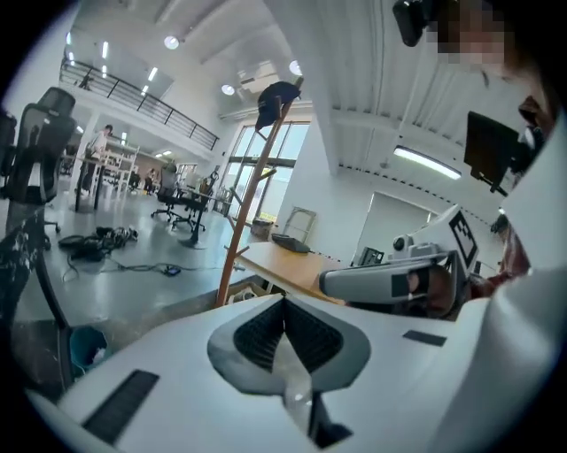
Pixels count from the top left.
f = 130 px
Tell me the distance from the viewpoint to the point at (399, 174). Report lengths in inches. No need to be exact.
Around 97 in.
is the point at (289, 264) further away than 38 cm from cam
yep
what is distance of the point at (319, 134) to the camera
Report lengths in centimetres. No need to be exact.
Maybe 366 cm.
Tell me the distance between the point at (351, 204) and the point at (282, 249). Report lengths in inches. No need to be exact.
Around 111 in, point to point.
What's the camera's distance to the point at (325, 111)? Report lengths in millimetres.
Somewhere near 1492 mm.
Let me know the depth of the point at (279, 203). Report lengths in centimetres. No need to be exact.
Somewhere near 439 cm.
